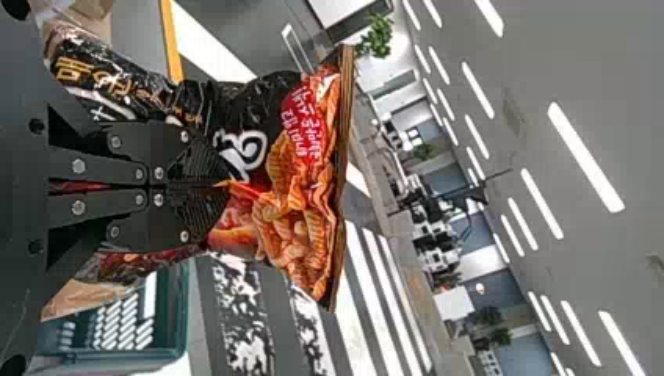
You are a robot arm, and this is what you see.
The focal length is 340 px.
Not the pixel distance, the real one: how far is point (652, 168) from point (520, 82)? A rough figure will do.

~2.2 meters

Compare point (520, 82) with point (221, 317): which one is closer to the camera?

point (221, 317)

camera to point (265, 55) distance pls
A rough figure will do.

~4.2 meters

i need the depth for point (652, 168)
A rough figure will do.

~2.6 meters

Work out how far point (396, 61) is from the camera's viewpoint. A rough figure will do.

~12.7 meters

